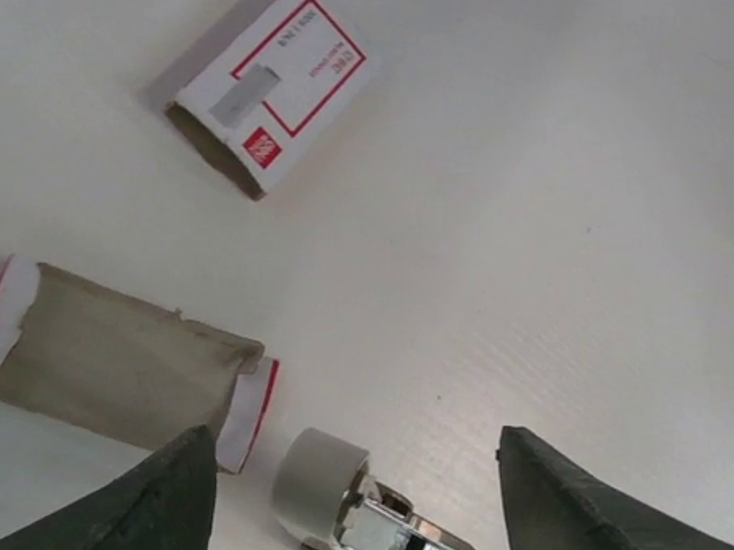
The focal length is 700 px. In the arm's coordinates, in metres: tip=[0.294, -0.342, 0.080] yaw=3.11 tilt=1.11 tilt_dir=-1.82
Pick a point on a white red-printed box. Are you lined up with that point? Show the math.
White red-printed box: at (268, 94)
Where the gripper would land if it went straight down: (346, 444)
Gap right in the picture: about -0.007 m
Gap up in the picture: about 0.109 m
Picture right, in the arm's axes = (cos(yaw), sin(yaw)) = (cos(3.11), sin(3.11)) = (-1.000, 0.032)
Picture up, in the arm's axes = (-sin(yaw), cos(yaw)) = (-0.032, -1.000)
Move = gap right * picture right + gap up * picture up = -0.007 * (-1.000, 0.032) + 0.109 * (-0.032, -1.000) = (0.004, -0.109) m
Goal = tip + move = (0.294, -0.342) + (0.004, -0.109) = (0.298, -0.451) m
Distance to move = sqrt(0.004^2 + (-0.109)^2) = 0.109 m
Lined up (within 0.02 m)? 0.109 >= 0.02, so no
